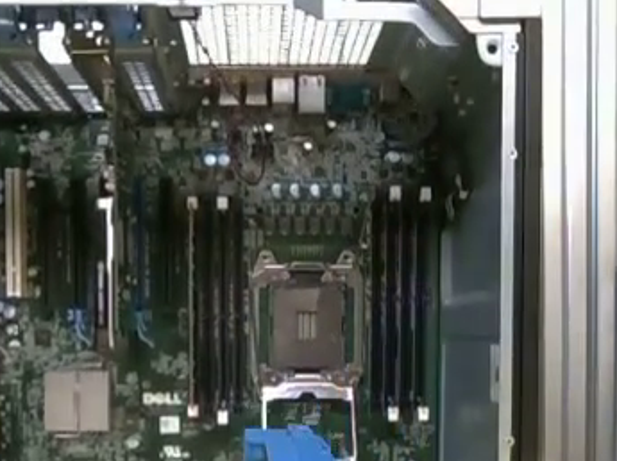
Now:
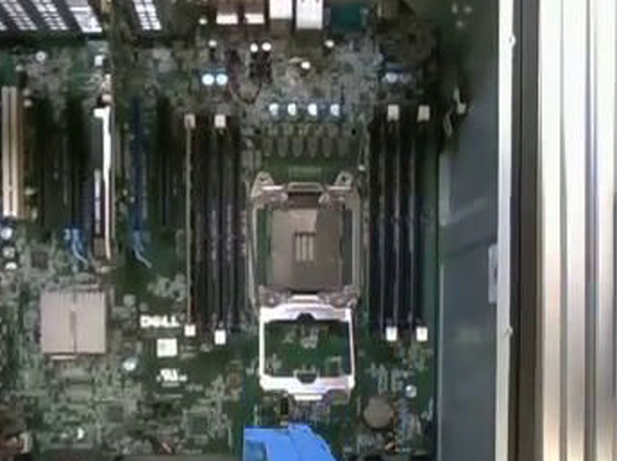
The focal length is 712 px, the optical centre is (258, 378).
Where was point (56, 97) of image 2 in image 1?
[59, 176]
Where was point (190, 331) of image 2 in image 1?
[193, 411]
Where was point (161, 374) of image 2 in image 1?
[164, 451]
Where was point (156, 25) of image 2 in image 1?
[158, 107]
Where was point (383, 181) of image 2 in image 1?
[385, 259]
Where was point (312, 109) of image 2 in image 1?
[314, 189]
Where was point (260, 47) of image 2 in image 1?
[262, 128]
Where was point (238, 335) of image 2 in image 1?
[241, 413]
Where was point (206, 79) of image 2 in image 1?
[208, 159]
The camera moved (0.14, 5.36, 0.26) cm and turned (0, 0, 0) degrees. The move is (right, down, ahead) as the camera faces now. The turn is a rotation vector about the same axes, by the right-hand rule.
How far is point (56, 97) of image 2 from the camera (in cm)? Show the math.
In image 1: (59, 176)
Lens distortion: small
With the camera's turn undone = (59, 176) rotated by (0, 0, 0) degrees = (59, 176)
Parallax in y = 176 − 97 = 79 px
Pixels from centre = 176 − 378 = -202 px
Depth = (focal length × move down − pixels from centre × move ahead) / parallax = (712 × 5.36 − (-202) × 0.26) / 79 = (3816.32 − (-52.52)) / 79 = 3868.84 / 79 = 49.0 cm
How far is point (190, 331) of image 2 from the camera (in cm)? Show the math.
In image 1: (193, 411)
Lens distortion: small
With the camera's turn undone = (193, 411) rotated by (0, 0, 0) degrees = (193, 411)
Parallax in y = 411 − 331 = 80 px
Pixels from centre = 411 − 378 = 33 px
Depth = (focal length × move down − pixels from centre × move ahead) / parallax = (712 × 5.36 − 33 × 0.26) / 80 = (3816.32 − 8.58) / 80 = 3807.74 / 80 = 47.6 cm
